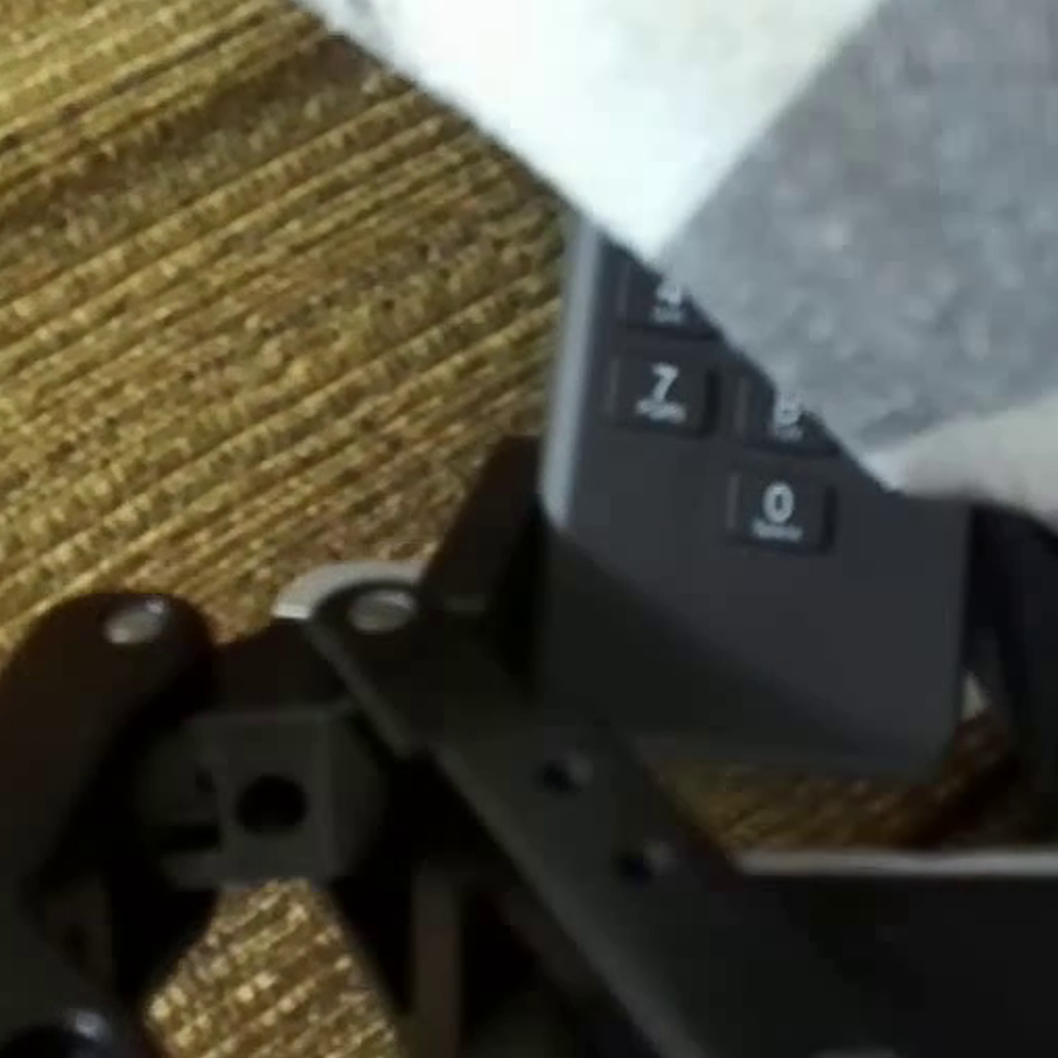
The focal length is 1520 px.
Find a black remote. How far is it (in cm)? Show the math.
Position in the image: (727, 646)
Opposite edges: (539, 480), (967, 535)
Size in pixels = sqrt((967 - 539)^2 + (535 - 480)^2) = 432 px
Actual size ≈ 4.1 cm
Depth = focal length * actual size / size in pixels = 1520 * 4.1 / 432 = 14.4 cm
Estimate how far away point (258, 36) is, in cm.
16.3
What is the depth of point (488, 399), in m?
0.165
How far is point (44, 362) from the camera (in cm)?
15.7
